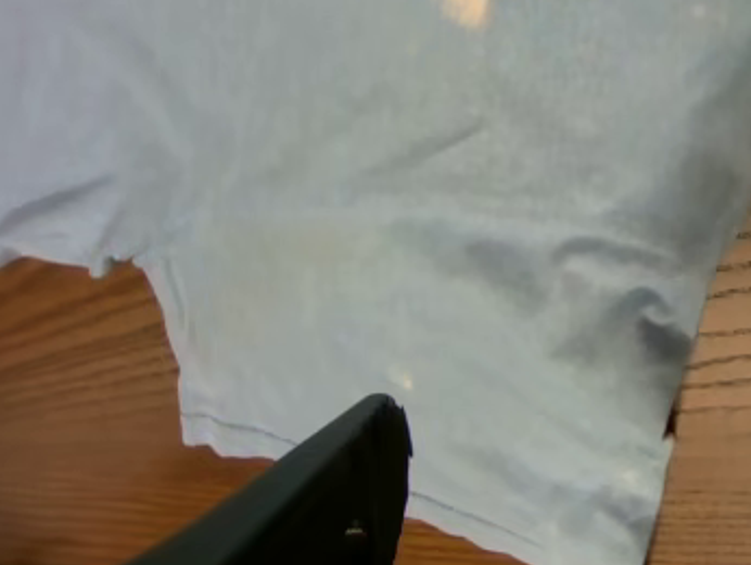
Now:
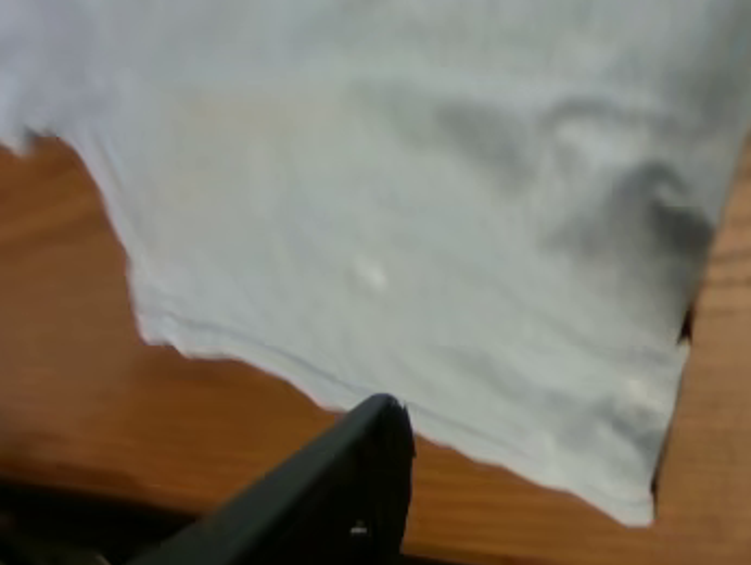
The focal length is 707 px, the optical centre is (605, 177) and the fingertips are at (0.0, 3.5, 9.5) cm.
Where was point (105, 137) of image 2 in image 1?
[173, 262]
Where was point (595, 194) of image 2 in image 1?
[595, 313]
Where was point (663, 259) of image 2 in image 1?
[650, 367]
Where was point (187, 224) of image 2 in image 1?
[238, 337]
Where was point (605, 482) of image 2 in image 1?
out of view
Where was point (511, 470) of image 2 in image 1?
[518, 558]
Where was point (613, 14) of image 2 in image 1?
[610, 175]
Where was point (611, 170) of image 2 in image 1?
[608, 295]
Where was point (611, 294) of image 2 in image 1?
[607, 397]
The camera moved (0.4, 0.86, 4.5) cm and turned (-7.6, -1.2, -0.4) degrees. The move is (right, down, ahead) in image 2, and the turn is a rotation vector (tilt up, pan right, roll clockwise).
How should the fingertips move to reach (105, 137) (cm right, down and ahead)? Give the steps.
Match in image 1: (173, 262)
Lens distortion: small
With the camera's turn undone = (173, 262) rotated by (7.6, 1.2, 0.4) degrees = (196, 164)
Shift in x = 196 − 105 = 91 px
Pixels from centre = 196 − 605 = -409 px
Depth = (focal length × move right − pixels from centre × move ahead) / shift = (707 × 0.4 − (-409) × 4.5) / 91 = (282.8 − (-1840.5)) / 91 = 2123.3 / 91 = 23.3 cm
Right of the camera ≈ -16.7 cm
Down from the camera ≈ -1.3 cm
Offset = (right, down, depth) − fingertips = (-16.7, -1.3, 23.3) − (0.0, 3.5, 9.5) = (-16.7, -4.8, 13.8) cm
Between the fingers? no
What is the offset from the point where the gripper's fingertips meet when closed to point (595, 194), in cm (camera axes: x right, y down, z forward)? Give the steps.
Match in image 1: (595, 313)
Lens distortion: small
With the camera's turn undone = (595, 313) rotated by (7.6, 1.2, 0.4) degrees = (609, 218)
Shift in y = 218 − 194 = 24 px
Pixels from centre = 218 − 177 = 41 px
Depth = (focal length × move down − pixels from centre × move ahead) / shift = (707 × 0.86 − 41 × 4.5) / 24 = (608.02 − 184.5) / 24 = 423.52 / 24 = 17.6 cm
Right of the camera = (x − centre x) × depth / focal length = (595 − 605) × 17.6 / 707 = -0.2 cm
Down from the camera = (y − centre y) × depth / focal length = (194 − 177) × 17.6 / 707 = 0.4 cm
Offset = (right, down, depth) − fingertips = (-0.2, 0.4, 17.6) − (0.0, 3.5, 9.5) = (-0.2, -3.1, 8.1) cm
Between the fingers? no
